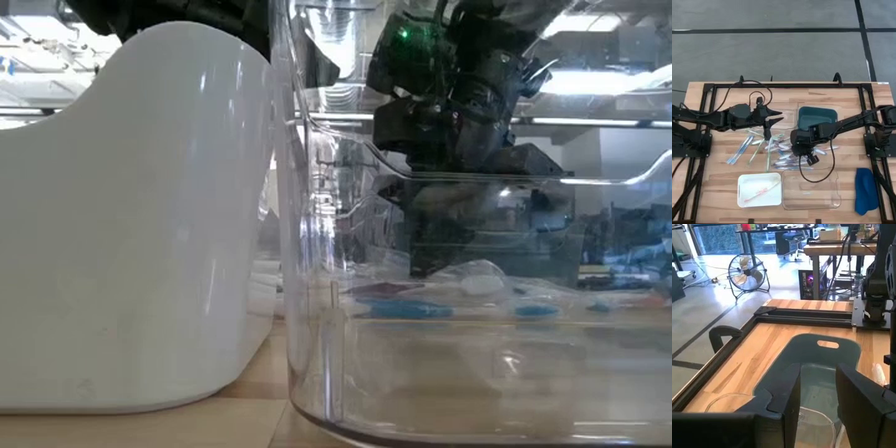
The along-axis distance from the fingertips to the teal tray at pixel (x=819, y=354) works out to 31 cm.
